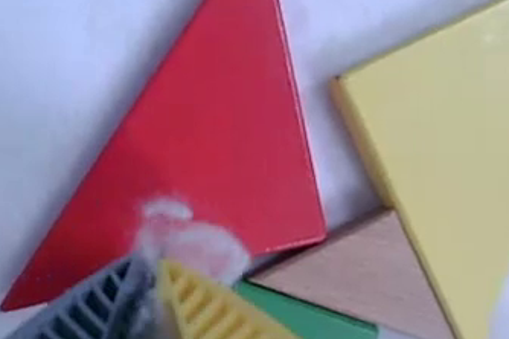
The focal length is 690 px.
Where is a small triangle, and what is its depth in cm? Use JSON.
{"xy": [361, 275], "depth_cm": 14.2}
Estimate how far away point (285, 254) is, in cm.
14.6
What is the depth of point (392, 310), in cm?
14.2
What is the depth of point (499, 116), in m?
0.144
